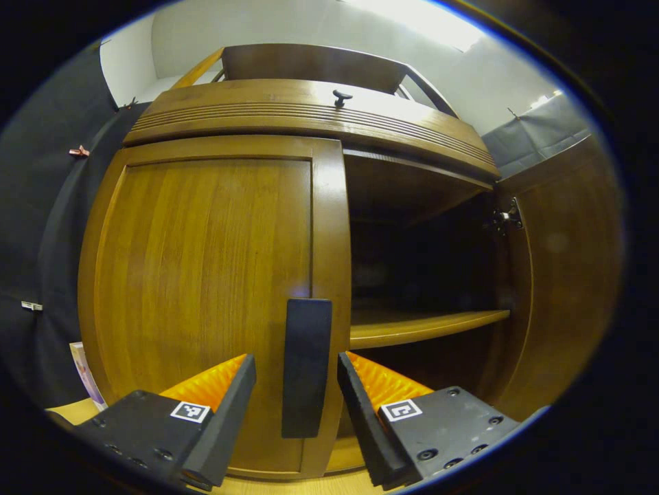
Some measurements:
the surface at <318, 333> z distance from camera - 13.1 centimeters
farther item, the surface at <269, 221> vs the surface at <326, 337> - the surface at <269, 221>
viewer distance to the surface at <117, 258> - 13.3 centimeters
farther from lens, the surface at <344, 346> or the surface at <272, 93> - the surface at <272, 93>
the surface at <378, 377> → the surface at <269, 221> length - 15.4 centimeters
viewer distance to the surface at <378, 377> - 9.8 centimeters
